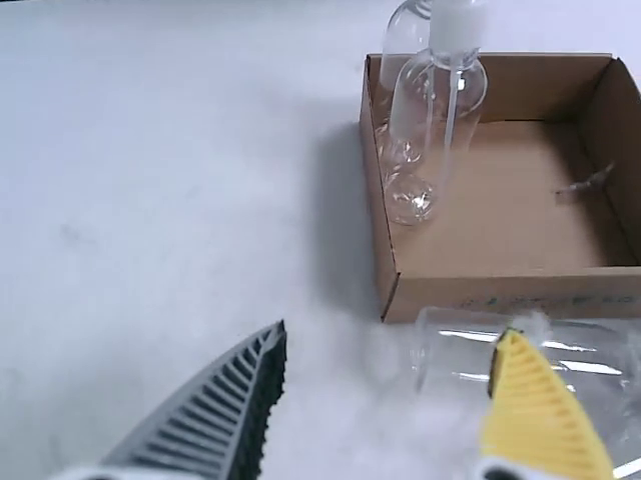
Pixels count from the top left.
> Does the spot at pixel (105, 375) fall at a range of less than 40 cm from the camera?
yes
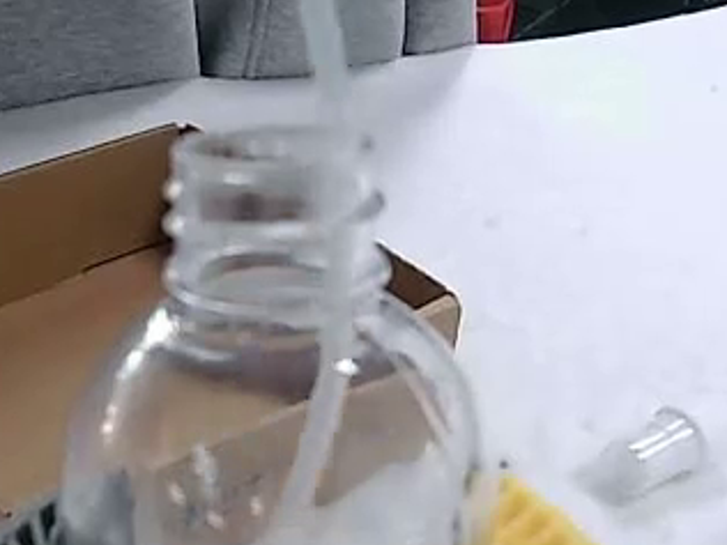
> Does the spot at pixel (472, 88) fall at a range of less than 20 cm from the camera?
no
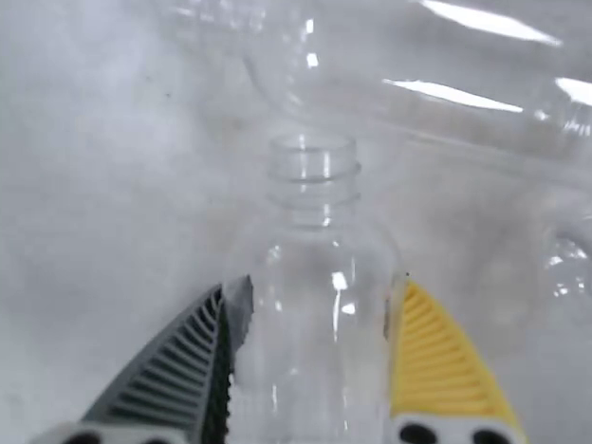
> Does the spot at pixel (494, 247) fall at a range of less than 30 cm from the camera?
yes
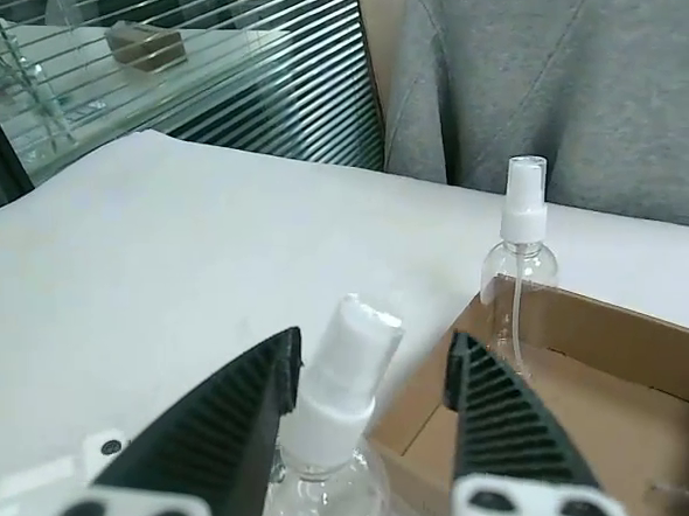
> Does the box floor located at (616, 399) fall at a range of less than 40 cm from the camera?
yes
